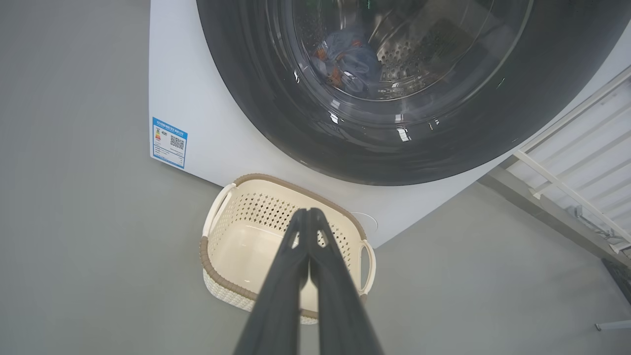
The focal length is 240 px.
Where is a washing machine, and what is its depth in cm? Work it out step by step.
Pixel: (404, 126)
Edge pixels: (149, 123), (551, 123)
Size in the image = 551 − 149 = 402 px
Real size ≈ 61.5 cm
Depth = focal length × real size / size in the image = 240 × 61.5 / 402 = 36.7 cm
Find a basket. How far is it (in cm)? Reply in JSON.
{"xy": [255, 206], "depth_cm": 48.9}
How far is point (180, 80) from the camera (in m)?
0.359
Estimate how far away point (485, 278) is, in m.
0.758
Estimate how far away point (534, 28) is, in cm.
25.5
